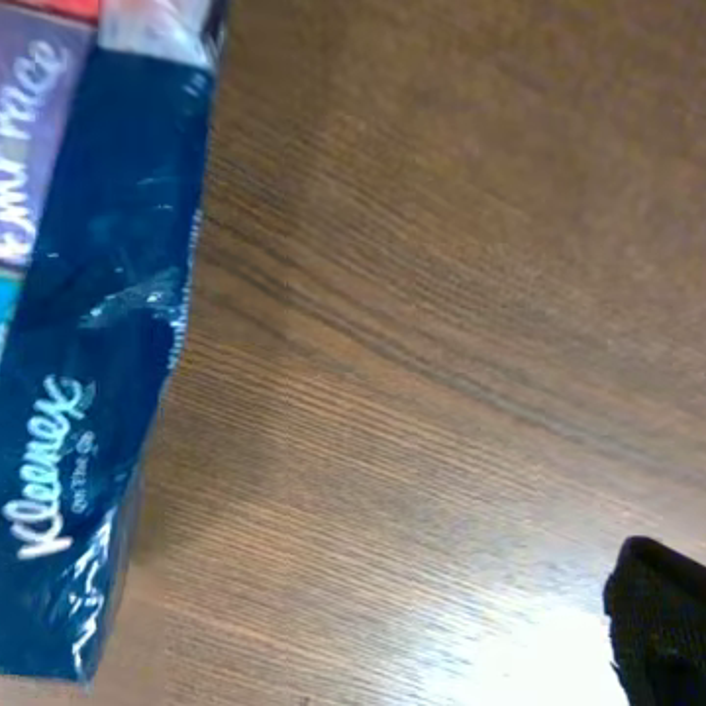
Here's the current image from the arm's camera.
[request] In your own frame, how far and which ways do you need to move to touch the Kleenex tissue pack @ (34, 334), in centimeters?
[reply] Left 5.6 cm, up 1.3 cm and forward 5.9 cm
